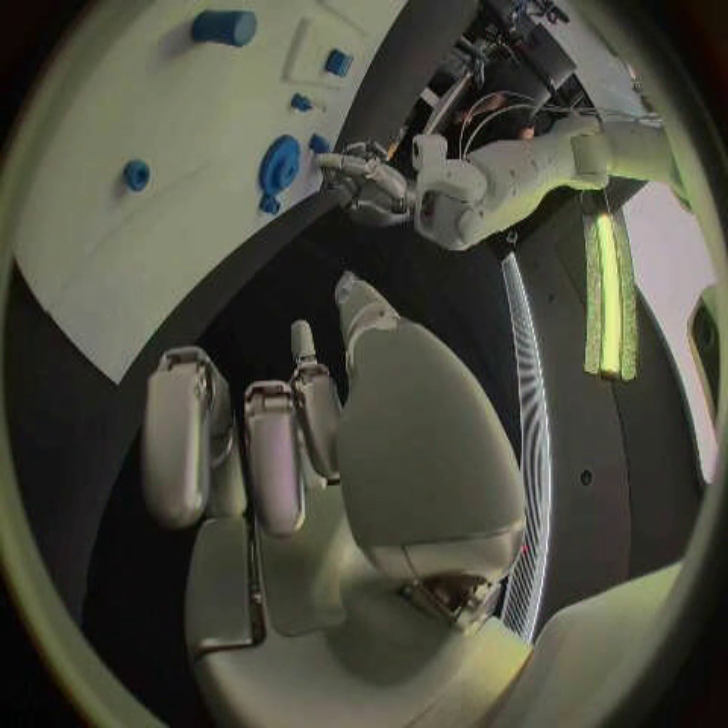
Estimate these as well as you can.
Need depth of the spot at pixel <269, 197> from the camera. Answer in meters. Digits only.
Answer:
0.202
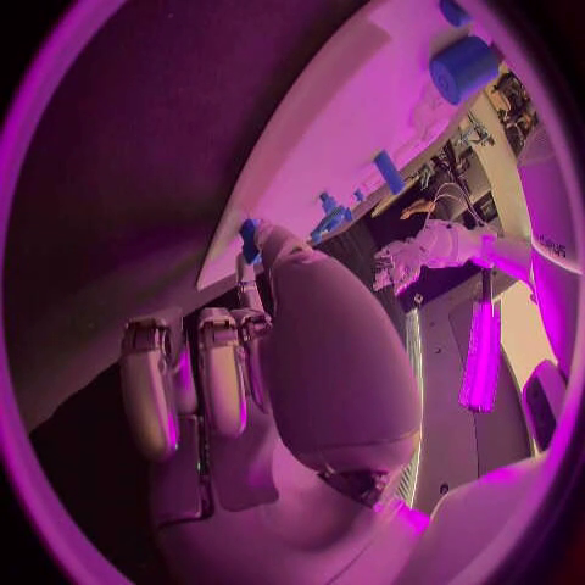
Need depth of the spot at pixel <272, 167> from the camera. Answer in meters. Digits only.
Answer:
0.083
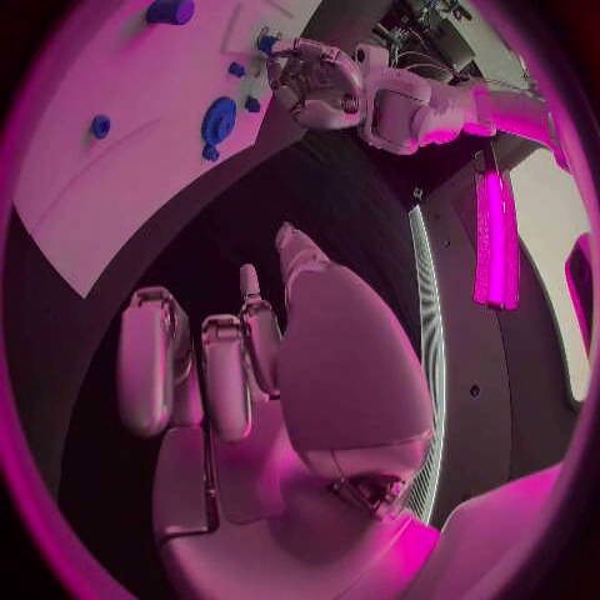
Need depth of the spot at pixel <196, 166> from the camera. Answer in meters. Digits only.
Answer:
0.202
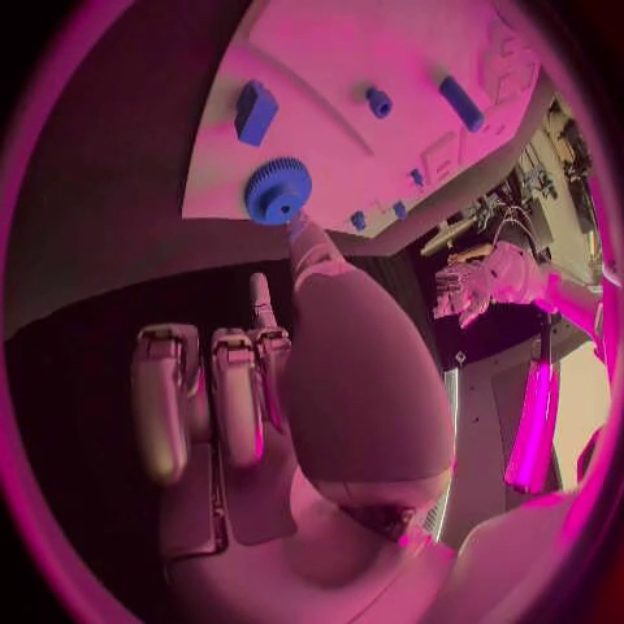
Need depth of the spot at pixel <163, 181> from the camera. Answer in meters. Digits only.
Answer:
0.086
